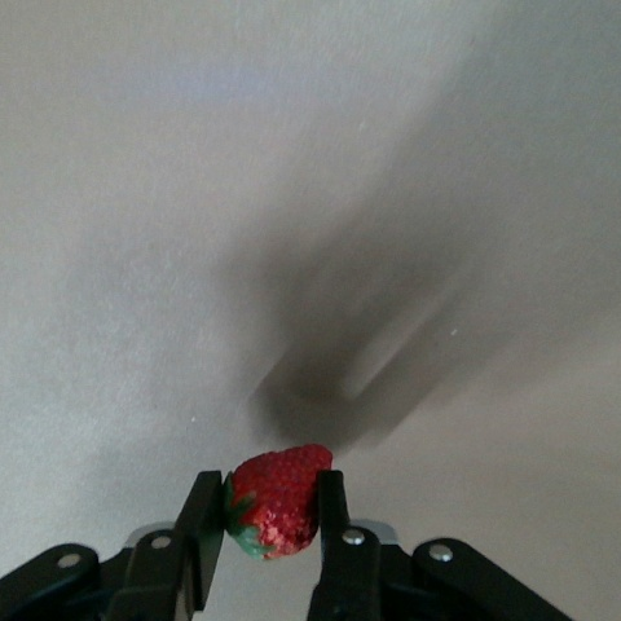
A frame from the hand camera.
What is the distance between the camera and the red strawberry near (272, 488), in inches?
The camera is 5.6 inches from the red strawberry near (272, 488).
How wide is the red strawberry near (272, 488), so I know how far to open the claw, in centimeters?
2.6 centimeters or so.
